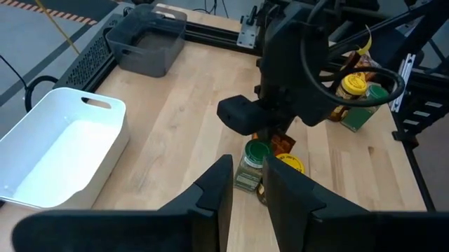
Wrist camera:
[request] The green-lidded jar located at (257, 148) is how far from the camera (metres)? Reply in plain English.
[reply] The image puts the green-lidded jar located at (257, 148) at a depth of 0.342m.
[request] Right or left: which way to slide the gripper toward the white tray located at (63, 145)? Reply in plain English.
[reply] To line up with the white tray located at (63, 145), the gripper must shift left.
[request] In the left-right direction, how far is the green-lidded jar located at (257, 148) from the fingers (metres)? Reply in plain English.
[reply] The lateral shift required before the jaws line up with the green-lidded jar located at (257, 148) is 0.036m to the right.
[request] The white tray located at (63, 145): still ahead of the fingertips after they advance 0.2m in the direction they face?
[reply] yes
